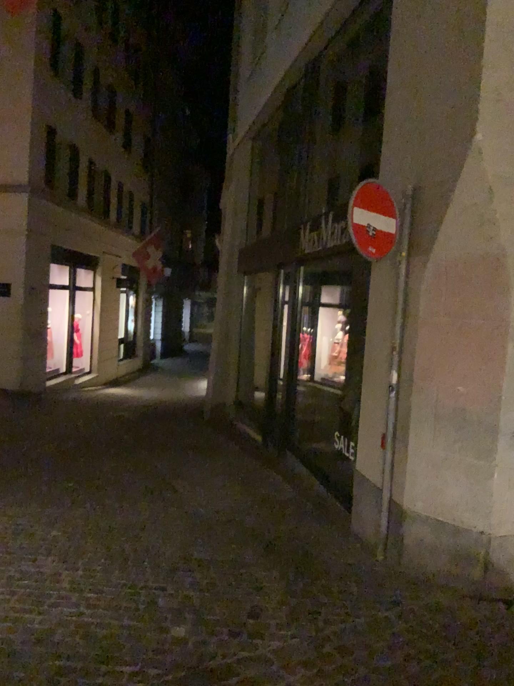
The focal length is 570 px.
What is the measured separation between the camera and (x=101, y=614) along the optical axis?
305 cm

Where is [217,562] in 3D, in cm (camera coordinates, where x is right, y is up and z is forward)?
(-26, -153, 386)

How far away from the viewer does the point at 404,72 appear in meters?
4.37

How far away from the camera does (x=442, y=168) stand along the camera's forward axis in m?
3.72

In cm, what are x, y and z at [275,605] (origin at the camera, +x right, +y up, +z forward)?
(11, -154, 327)

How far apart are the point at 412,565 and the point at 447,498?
0.56 m

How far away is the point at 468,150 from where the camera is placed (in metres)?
3.49

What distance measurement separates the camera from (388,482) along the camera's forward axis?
4.22 m

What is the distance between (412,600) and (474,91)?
10.2 ft

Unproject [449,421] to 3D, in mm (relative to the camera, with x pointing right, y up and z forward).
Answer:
(1278, -561, 3771)

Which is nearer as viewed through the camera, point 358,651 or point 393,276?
point 358,651

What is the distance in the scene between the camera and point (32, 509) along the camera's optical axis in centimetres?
462

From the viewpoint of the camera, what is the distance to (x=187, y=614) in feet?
10.2

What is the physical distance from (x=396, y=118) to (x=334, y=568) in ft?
10.9

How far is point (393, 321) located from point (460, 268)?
29.2 inches

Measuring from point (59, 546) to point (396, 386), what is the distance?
2618 mm

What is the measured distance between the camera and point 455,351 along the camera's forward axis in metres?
3.74

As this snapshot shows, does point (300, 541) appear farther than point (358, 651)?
Yes

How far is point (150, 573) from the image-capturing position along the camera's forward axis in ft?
11.8

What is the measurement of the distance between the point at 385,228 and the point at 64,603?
9.93ft
